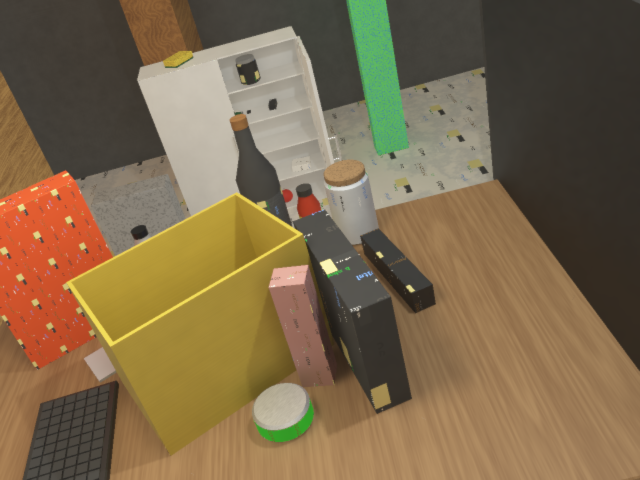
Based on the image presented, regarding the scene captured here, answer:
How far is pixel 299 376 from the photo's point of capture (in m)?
0.967

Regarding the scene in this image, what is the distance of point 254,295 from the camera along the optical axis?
91.1cm

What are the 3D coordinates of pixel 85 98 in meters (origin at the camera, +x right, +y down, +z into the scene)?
(-1.275, -0.769, 3.506)

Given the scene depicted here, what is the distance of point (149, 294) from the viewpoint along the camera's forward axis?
1.038 m

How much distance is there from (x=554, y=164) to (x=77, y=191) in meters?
0.772

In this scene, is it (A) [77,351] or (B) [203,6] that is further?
(B) [203,6]

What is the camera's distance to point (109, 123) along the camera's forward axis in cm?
360.0

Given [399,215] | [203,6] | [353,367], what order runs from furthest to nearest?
1. [203,6]
2. [399,215]
3. [353,367]

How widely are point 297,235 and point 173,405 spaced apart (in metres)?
0.294

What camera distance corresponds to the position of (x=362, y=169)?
1190 mm

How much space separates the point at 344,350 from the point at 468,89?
9.460ft

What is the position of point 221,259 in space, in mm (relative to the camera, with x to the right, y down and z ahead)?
(-167, 33, 1094)

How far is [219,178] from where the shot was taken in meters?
2.791

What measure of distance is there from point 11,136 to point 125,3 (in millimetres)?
746

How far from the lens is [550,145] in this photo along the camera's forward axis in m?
0.990

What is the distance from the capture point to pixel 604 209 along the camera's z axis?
853 millimetres

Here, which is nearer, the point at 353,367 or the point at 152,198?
the point at 353,367

